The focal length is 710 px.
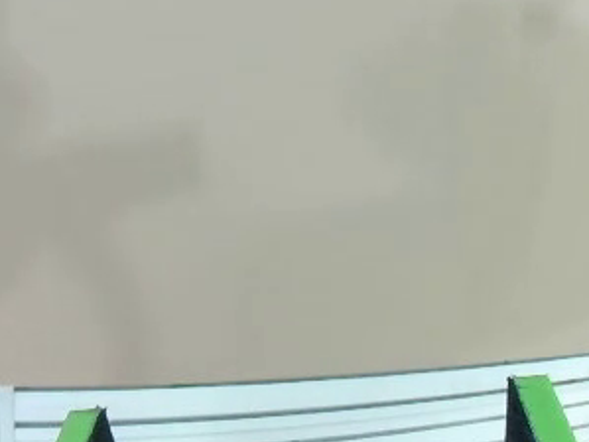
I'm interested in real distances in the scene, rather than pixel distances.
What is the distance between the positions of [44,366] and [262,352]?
113 millimetres

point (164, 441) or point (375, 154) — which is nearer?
point (375, 154)

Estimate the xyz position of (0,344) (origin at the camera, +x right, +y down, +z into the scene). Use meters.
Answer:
(-0.137, 0.058, 0.311)

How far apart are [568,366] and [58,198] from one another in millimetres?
557

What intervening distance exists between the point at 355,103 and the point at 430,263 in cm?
10.4

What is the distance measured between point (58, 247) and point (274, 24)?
0.141 m

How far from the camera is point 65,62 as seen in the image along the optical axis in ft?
0.942

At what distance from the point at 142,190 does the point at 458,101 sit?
0.560ft

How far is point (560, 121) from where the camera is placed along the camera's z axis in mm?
401

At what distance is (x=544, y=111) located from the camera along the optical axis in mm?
394

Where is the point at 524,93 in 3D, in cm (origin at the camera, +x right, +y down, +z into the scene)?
(13.0, -7.2, 38.4)

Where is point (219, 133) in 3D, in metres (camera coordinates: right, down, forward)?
(-0.034, -0.040, 0.323)

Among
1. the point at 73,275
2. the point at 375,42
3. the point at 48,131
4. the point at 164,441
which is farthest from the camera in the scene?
the point at 164,441

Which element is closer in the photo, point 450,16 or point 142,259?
point 142,259

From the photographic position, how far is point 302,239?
35.7 cm

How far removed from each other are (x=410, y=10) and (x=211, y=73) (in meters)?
0.107

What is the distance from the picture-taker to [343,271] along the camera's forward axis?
371 millimetres

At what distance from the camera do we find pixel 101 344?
33.1cm

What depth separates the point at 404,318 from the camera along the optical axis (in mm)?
397

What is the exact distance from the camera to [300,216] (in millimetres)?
352

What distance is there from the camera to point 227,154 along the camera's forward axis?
328 mm

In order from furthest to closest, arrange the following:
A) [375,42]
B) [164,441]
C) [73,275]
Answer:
[164,441], [375,42], [73,275]

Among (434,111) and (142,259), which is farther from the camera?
(434,111)
